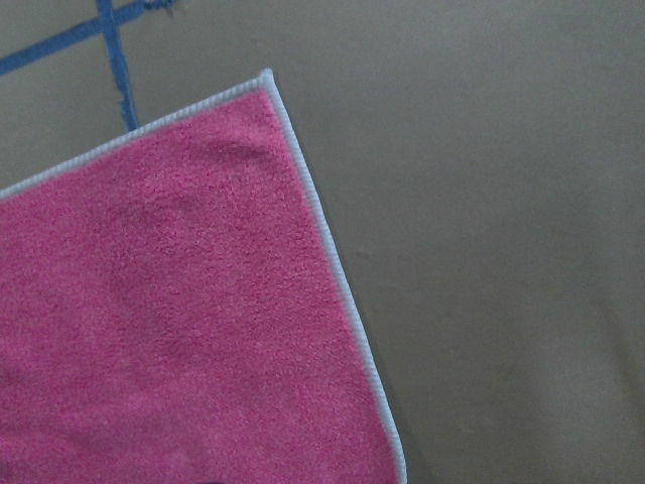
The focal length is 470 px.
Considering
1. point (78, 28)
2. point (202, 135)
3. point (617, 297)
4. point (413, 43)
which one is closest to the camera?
point (617, 297)

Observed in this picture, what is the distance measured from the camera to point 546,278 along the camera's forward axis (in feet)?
0.71

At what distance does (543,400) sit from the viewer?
0.704 feet

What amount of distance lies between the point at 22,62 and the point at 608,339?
35.2 cm

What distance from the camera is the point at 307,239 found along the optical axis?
239 mm

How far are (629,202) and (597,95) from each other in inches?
2.01

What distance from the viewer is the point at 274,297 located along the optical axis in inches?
9.50

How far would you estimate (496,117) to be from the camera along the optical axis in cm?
22.2

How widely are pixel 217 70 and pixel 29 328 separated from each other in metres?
0.18

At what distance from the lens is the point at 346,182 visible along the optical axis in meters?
0.24

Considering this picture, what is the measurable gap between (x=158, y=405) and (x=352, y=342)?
11.2 centimetres

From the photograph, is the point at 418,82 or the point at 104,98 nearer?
the point at 418,82

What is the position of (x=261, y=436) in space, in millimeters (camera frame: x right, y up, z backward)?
(-32, -101, -240)

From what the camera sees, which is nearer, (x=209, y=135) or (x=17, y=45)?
(x=209, y=135)

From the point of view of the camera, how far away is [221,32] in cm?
25.3

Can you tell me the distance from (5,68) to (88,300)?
0.504 feet

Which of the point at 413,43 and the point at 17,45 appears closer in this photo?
the point at 413,43

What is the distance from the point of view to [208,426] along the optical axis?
0.24 meters

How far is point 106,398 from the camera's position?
25.8cm

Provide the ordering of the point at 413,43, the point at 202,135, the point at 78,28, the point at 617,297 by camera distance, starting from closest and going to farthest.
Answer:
the point at 617,297 < the point at 413,43 < the point at 202,135 < the point at 78,28

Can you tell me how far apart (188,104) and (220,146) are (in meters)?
0.03

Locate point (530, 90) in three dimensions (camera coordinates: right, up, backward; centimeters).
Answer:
(9.7, 7.1, -21.9)

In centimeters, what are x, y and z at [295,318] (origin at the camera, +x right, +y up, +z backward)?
(-1.4, -4.0, -23.9)
